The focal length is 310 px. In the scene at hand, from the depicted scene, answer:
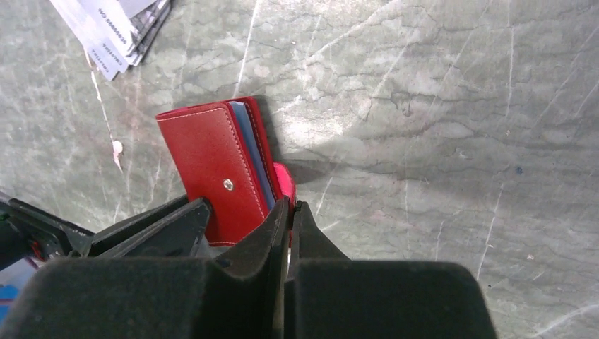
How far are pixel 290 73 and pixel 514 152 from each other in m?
0.114

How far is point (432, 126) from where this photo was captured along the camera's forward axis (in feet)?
0.477

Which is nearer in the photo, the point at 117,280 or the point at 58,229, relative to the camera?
the point at 117,280

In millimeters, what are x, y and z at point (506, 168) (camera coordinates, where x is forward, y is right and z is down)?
(139, 92, 0)

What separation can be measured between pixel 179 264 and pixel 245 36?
0.158 m

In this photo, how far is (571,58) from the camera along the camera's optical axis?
0.114 m

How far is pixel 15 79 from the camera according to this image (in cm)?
28.4

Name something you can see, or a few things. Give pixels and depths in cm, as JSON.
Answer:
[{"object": "holder", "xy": [212, 166], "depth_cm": 19.2}]

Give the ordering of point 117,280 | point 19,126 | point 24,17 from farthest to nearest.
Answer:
point 19,126, point 24,17, point 117,280

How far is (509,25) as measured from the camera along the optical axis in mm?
117

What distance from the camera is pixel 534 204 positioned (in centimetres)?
14.1

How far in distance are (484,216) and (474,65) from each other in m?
0.074

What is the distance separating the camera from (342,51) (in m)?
0.148

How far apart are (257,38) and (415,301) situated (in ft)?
0.529

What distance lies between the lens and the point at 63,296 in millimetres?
31

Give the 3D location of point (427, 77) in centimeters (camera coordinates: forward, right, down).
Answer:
(13.7, 5.5, -4.1)

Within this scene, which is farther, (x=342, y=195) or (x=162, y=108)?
(x=162, y=108)

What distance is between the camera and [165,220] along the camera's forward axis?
0.664 ft
